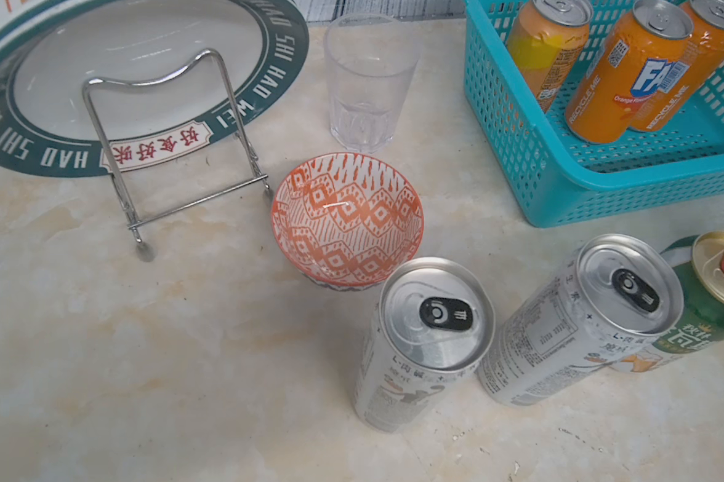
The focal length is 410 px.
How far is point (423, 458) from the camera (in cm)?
29.2
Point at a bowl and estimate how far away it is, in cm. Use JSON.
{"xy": [346, 213], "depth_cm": 36.0}
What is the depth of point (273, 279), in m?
0.34
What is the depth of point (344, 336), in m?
0.32
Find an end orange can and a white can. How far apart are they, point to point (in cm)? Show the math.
End orange can: at (641, 51), depth ≈ 35.5 cm
White can: at (428, 340), depth ≈ 18.2 cm
Gap across the image ≈ 29.8 cm
Depth gap = 35.5 - 18.2 = 17.3 cm
Distance = √(gap across the image² + depth gap²) = √(29.8² + 17.3²) = 34.5 cm
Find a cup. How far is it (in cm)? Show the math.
Pixel: (358, 102)
Opposite edges: (328, 83), (409, 83)
Apparent size = 409 - 328 = 81 px
Physical size ≈ 6.8 cm
Depth = focal length · physical size / apparent size = 410 · 6.8 / 81 = 34.4 cm
